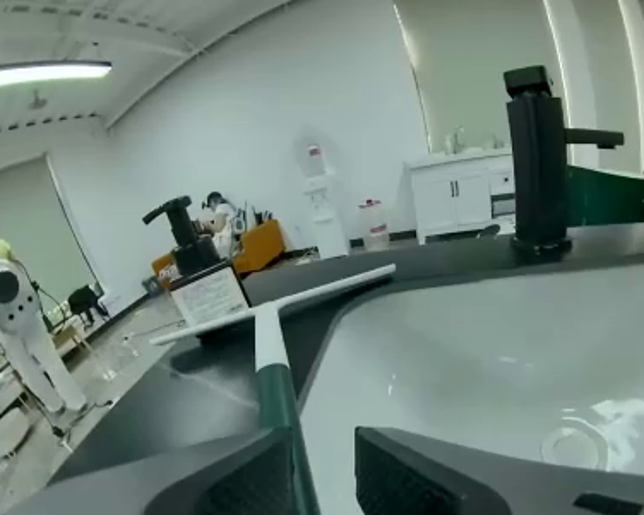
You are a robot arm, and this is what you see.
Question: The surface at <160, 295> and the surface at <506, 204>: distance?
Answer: 454.6 centimeters or so.

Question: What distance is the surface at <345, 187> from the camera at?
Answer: The camera is 282.3 centimeters from the surface at <345, 187>.

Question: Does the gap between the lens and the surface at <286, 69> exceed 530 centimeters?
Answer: No.

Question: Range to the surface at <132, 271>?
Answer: Estimated at 352.8 centimeters.

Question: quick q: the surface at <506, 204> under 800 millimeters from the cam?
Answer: No.

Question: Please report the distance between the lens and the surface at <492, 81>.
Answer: 209.0 centimeters from the camera.

